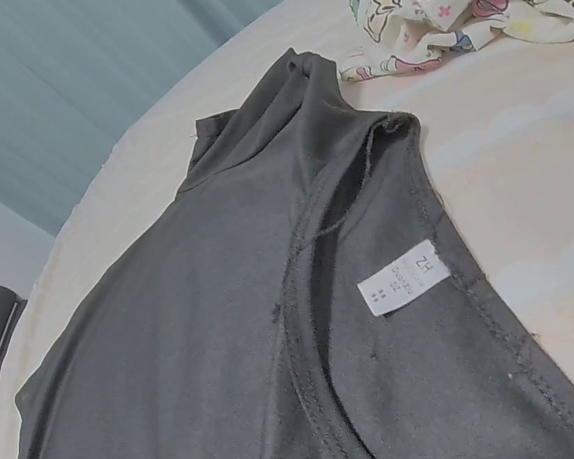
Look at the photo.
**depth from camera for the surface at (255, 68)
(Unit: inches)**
22 inches

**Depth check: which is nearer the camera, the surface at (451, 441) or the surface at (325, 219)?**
the surface at (451, 441)

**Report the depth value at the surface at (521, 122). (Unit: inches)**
5 inches

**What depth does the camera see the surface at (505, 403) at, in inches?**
3 inches

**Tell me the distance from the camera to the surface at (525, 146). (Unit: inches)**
5 inches

